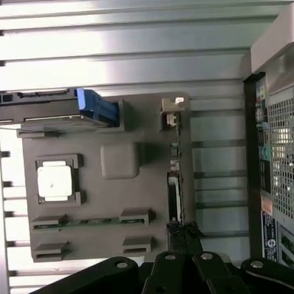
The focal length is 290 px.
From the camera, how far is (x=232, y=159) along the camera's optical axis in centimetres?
37.3

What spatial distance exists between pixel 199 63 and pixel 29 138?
0.240 meters

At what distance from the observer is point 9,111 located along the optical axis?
23.5cm

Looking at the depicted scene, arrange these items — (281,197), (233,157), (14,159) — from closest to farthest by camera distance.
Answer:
(281,197), (233,157), (14,159)

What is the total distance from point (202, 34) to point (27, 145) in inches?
10.55

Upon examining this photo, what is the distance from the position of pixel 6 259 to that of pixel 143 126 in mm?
258

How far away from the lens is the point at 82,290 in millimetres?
90

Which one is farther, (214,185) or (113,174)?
(214,185)

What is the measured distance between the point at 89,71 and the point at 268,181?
0.264 meters

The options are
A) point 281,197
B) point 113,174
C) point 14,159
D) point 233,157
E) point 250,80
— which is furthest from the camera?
point 14,159

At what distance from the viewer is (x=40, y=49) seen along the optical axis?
39.3 centimetres

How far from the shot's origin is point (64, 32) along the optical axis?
39.0cm

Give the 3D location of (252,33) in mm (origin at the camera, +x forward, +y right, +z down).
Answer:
(366, 137, -148)

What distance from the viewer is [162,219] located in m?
0.377

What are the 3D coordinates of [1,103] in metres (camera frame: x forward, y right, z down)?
(0.236, -0.113, -0.034)

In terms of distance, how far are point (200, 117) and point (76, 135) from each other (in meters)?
0.162

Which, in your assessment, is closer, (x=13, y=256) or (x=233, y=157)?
(x=233, y=157)

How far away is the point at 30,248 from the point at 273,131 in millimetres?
341

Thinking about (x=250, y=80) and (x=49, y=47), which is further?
(x=49, y=47)

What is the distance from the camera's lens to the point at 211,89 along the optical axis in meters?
0.373

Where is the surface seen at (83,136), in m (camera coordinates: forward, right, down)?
(0.380, -0.081, -0.014)

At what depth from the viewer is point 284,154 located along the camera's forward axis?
272mm

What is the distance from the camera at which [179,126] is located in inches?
12.00
